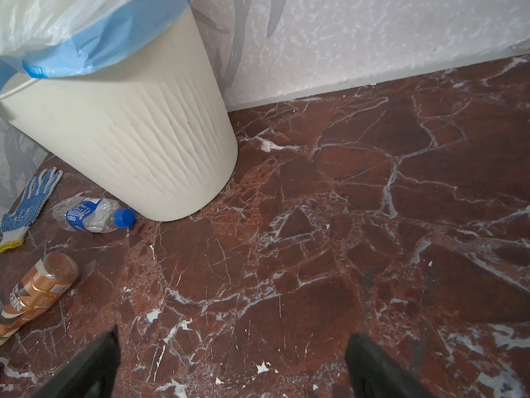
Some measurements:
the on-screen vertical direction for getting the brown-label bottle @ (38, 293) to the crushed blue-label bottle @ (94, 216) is up
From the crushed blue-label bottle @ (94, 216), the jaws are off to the right as seen in the photo.
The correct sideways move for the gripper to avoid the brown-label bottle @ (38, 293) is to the right.
